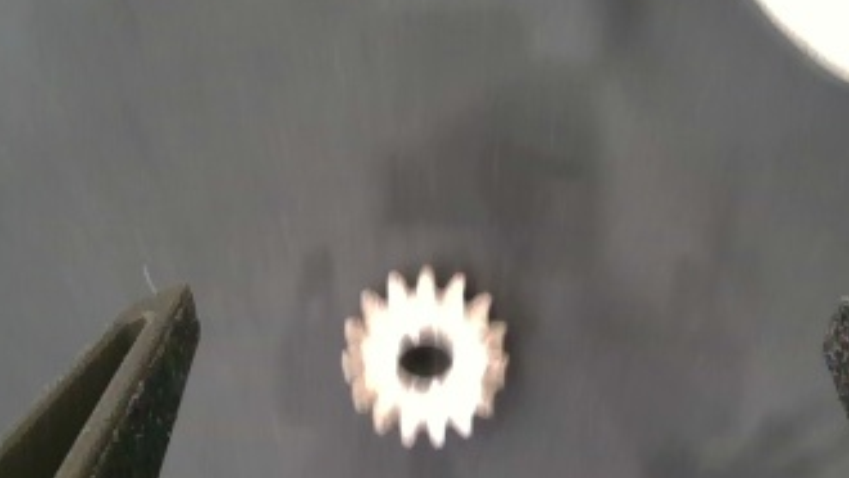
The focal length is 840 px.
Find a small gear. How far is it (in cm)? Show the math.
Position in the image: (423, 361)
Endpoints: (343, 355), (505, 355)
Size in the image = 505 - 343 = 162 px
Real size ≈ 4.3 cm
Depth = focal length · real size / size in the image = 840 · 4.3 / 162 = 22.3 cm
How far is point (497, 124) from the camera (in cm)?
23.5
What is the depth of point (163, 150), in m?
0.24
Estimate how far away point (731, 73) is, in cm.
23.2
